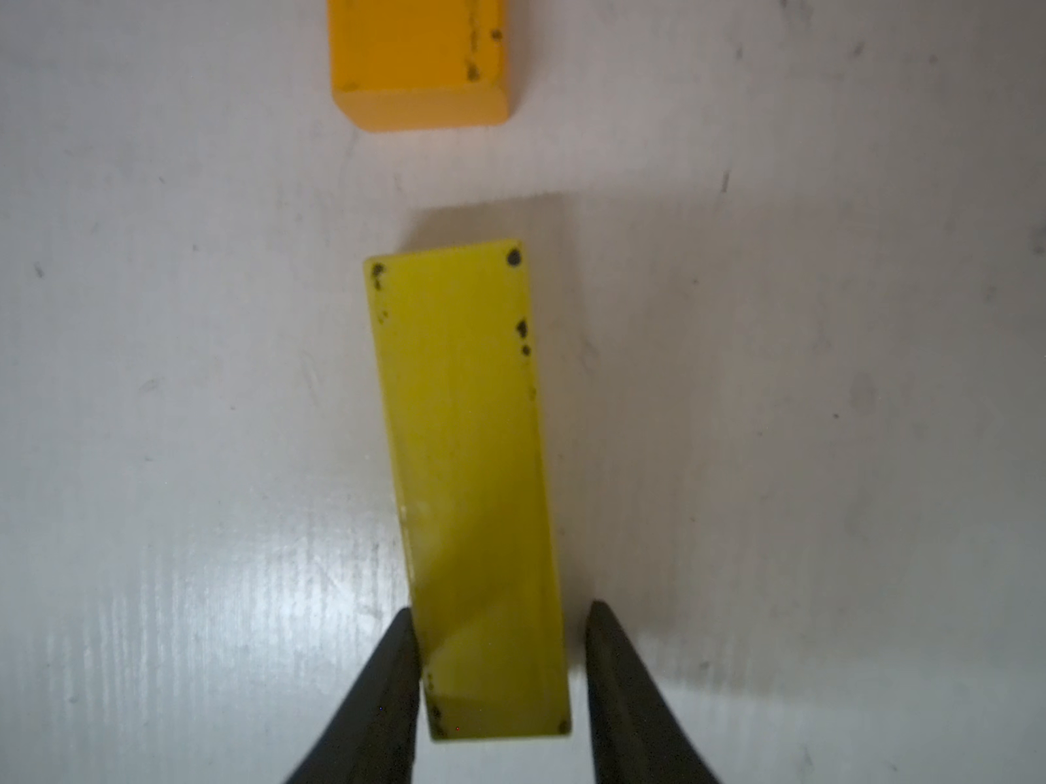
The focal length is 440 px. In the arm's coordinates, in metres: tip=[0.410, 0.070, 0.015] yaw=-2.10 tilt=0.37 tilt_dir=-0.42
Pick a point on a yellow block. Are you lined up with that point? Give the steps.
Yellow block: at (464, 443)
Spot straight below the gripper: (490, 636)
Offset right in the image ≈ -0.004 m
Offset up in the image ≈ 0.044 m
Image right, in the arm's axes = (cos(yaw), sin(yaw)) = (cos(-2.10), sin(-2.10)) = (-0.505, -0.863)
Image up, in the arm's axes = (-sin(yaw), cos(yaw)) = (0.863, -0.505)
Move = offset right * image right + offset up * image up = -0.004 * (-0.505, -0.863) + 0.044 * (0.863, -0.505) = (0.040, -0.019) m
Goal = tip + move = (0.410, 0.070) + (0.040, -0.019) = (0.450, 0.051) m
Length of the move = sqrt(0.040^2 + (-0.019)^2) = 0.044 m
Lined up (within 0.02 m)? 0.044 >= 0.02, so no
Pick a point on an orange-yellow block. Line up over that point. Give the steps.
Orange-yellow block: at (421, 61)
Spot straight below the gripper: (490, 636)
Offset right in the image ≈ -0.012 m
Offset up in the image ≈ 0.101 m
Image right, in the arm's axes = (cos(yaw), sin(yaw)) = (cos(-2.10), sin(-2.10)) = (-0.505, -0.863)
Image up, in the arm's axes = (-sin(yaw), cos(yaw)) = (0.863, -0.505)
Move = offset right * image right + offset up * image up = -0.012 * (-0.505, -0.863) + 0.101 * (0.863, -0.505) = (0.093, -0.041) m
Goal = tip + move = (0.410, 0.070) + (0.093, -0.041) = (0.503, 0.029) m
Length of the move = sqrt(0.093^2 + (-0.041)^2) = 0.102 m
Lined up already (within 0.02 m)? 0.102 >= 0.02, so no
